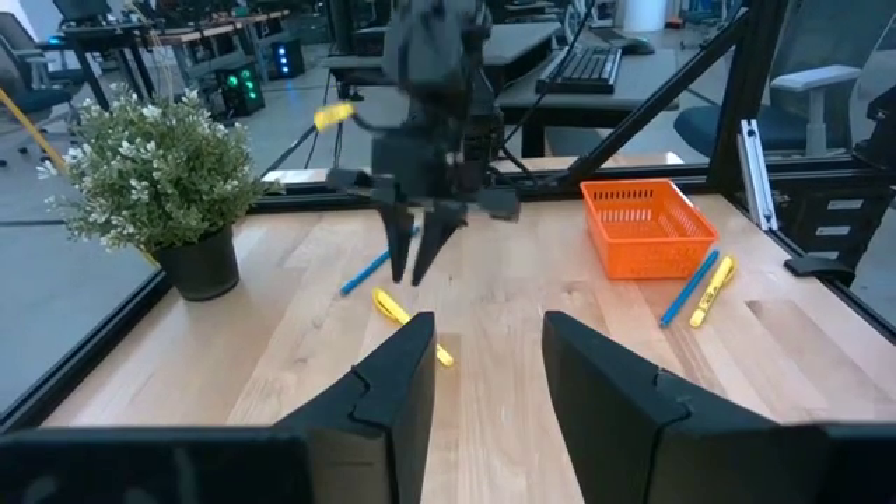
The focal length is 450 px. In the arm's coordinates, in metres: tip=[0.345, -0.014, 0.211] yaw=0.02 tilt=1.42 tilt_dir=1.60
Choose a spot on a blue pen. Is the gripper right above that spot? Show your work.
Blue pen: pixel (367, 270)
Going straight down, the gripper lands: below the image
Error right in the image ≈ -0.123 m
Error up in the image ≈ 0.373 m
Image right, in the arm's axes = (cos(yaw), sin(yaw)) = (cos(0.02), sin(0.02)) = (1.000, 0.020)
Image up, in the arm's axes = (-sin(yaw), cos(yaw)) = (-0.020, 1.000)
Move = error right × image right + error up × image up = -0.123 × (1.000, 0.020) + 0.373 × (-0.020, 1.000) = (-0.130, 0.371) m
Goal = tip + move = (0.345, -0.014) + (-0.130, 0.371) = (0.215, 0.357) m
Distance to move = √((-0.130)² + 0.371²) = 0.393 m
Lined up (within 0.02 m)? 0.393 ≥ 0.02, so no
